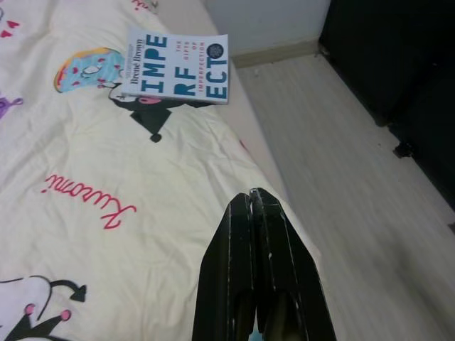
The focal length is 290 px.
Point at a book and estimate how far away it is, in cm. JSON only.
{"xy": [178, 65], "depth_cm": 56.1}
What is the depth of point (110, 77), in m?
0.545
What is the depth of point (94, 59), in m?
0.570
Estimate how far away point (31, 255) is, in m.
0.363
